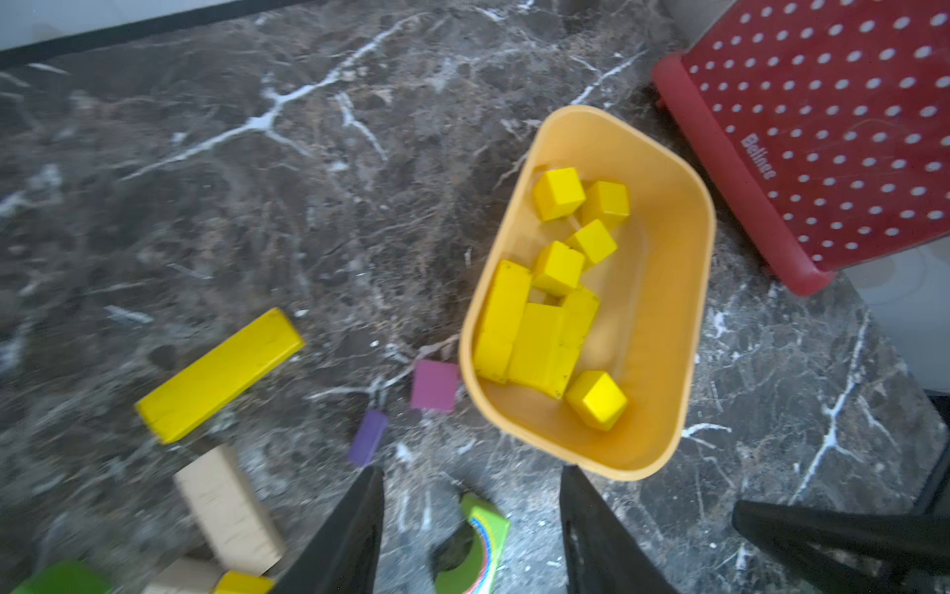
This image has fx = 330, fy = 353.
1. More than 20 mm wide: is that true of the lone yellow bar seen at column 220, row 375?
Yes.
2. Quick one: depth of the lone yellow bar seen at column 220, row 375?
Approximately 211 mm.
